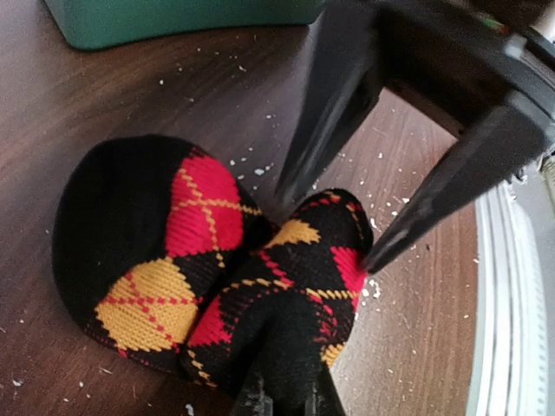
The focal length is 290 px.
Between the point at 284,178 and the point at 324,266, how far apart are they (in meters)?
0.036

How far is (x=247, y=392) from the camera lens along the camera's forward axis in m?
0.065

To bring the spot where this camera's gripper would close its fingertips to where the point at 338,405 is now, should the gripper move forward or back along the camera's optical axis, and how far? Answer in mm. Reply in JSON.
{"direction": "back", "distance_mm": 31}

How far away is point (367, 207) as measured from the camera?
7.01 inches

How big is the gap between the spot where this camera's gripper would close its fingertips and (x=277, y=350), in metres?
0.027

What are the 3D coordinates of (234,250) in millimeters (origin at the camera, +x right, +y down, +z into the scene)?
(-18, 12, 104)

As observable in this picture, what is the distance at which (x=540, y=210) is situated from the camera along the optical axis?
0.357 meters

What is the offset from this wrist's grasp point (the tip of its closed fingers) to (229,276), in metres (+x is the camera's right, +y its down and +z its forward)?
(-0.021, -0.031, 0.007)

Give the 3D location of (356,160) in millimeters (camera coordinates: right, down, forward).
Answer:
(50, -39, 198)

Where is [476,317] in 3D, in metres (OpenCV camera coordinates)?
(0.139, 0.074, 0.173)

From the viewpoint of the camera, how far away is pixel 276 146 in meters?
0.172

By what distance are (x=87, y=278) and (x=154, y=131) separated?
9.1 cm

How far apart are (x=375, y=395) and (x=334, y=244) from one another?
0.085 metres

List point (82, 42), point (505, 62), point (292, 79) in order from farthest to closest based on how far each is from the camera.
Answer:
1. point (292, 79)
2. point (82, 42)
3. point (505, 62)

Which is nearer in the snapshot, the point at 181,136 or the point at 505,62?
the point at 505,62

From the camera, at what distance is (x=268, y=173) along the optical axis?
15.9 cm

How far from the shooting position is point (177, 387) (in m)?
0.091

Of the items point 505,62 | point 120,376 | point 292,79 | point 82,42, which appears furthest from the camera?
point 292,79

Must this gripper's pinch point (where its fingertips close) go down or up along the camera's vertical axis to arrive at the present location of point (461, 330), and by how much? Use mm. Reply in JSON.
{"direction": "down", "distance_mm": 24}

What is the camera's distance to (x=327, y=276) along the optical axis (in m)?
0.090

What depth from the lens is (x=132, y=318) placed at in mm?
79

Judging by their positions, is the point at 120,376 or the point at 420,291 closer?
the point at 120,376

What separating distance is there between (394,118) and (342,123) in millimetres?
176

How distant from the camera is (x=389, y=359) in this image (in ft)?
0.430

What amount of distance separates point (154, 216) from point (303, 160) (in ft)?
0.179

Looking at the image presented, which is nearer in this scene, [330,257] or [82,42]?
[330,257]
